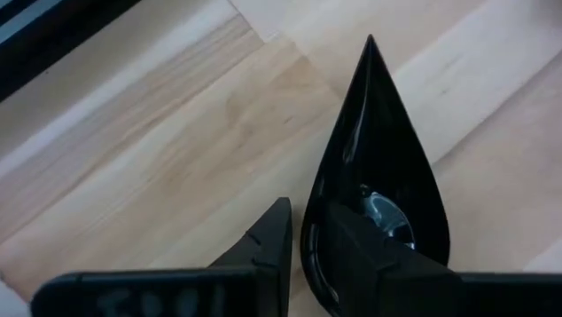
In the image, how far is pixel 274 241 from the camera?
0.071 metres

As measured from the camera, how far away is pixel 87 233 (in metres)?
0.114

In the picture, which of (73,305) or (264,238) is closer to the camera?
(73,305)

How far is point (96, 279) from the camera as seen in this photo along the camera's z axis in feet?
0.116

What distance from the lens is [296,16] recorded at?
121mm

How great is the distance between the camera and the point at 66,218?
0.116 metres

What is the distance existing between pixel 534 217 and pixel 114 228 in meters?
0.161

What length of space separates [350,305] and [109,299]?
0.199ft

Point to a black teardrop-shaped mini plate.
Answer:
(379, 150)

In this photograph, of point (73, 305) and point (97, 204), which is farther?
point (97, 204)

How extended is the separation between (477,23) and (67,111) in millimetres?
174

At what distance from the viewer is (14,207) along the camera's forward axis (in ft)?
0.385

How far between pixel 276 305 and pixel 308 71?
0.290 ft

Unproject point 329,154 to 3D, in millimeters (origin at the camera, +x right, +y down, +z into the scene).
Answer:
(16, -1, 96)

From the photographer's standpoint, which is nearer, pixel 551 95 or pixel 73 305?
pixel 73 305

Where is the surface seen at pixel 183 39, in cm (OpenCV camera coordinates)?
(-4.2, -5.0, 12.2)

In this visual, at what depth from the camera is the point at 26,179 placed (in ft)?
0.389

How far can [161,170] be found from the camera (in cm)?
11.6
